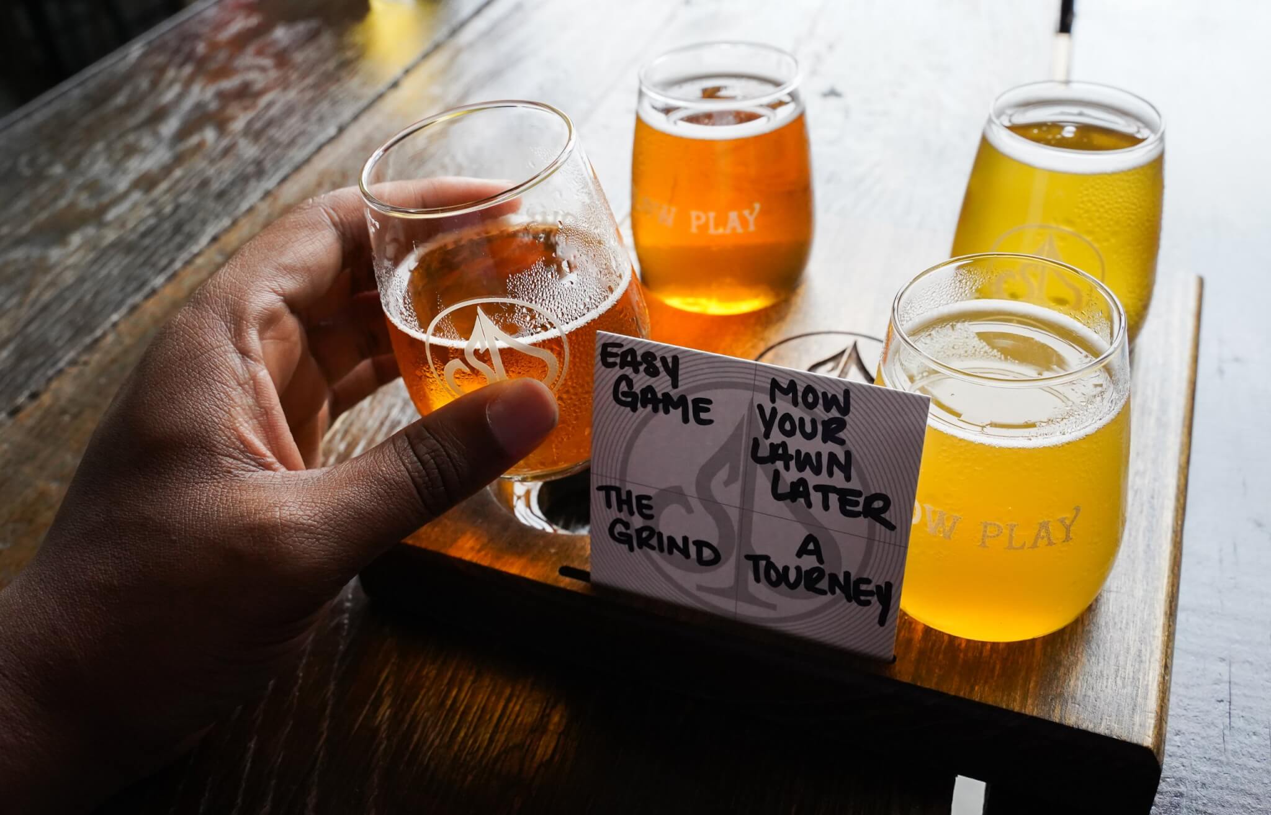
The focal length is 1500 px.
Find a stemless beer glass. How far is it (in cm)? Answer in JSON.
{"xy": [1013, 441], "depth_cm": 31.3}
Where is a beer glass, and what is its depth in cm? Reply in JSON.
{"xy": [499, 264], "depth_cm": 36.6}
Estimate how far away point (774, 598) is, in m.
0.34
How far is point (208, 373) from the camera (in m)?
0.36
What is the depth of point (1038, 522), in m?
0.32
